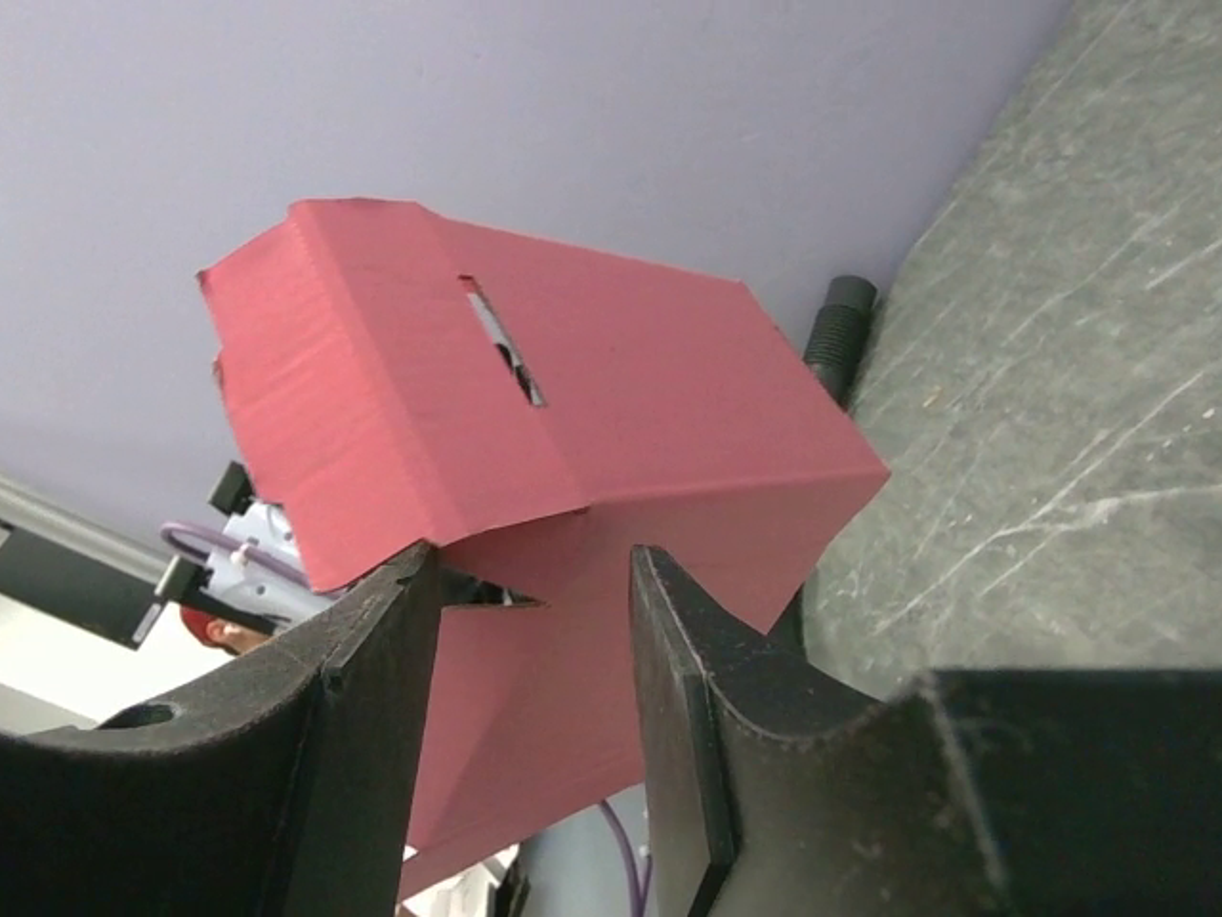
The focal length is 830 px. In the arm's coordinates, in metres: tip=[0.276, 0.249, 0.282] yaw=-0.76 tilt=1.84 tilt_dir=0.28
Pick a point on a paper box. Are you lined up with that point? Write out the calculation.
Paper box: at (674, 444)
Spot straight below the gripper: (536, 558)
Error right in the image ≈ 0.024 m
Error up in the image ≈ 0.036 m
Image right, in the arm's axes = (cos(yaw), sin(yaw)) = (cos(-0.76), sin(-0.76)) = (0.725, -0.689)
Image up, in the arm's axes = (-sin(yaw), cos(yaw)) = (0.689, 0.725)
Move = error right × image right + error up × image up = 0.024 × (0.725, -0.689) + 0.036 × (0.689, 0.725) = (0.042, 0.010) m
New position = tip + move = (0.276, 0.249) + (0.042, 0.010) = (0.318, 0.259) m
Length of the move = √(0.042² + 0.010²) = 0.043 m
Lined up (within 0.02 m)? 0.043 ≥ 0.02, so no
